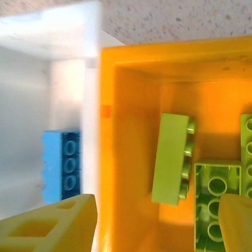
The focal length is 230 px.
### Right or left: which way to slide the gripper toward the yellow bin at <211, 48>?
right

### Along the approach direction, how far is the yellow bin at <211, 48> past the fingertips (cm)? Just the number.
4

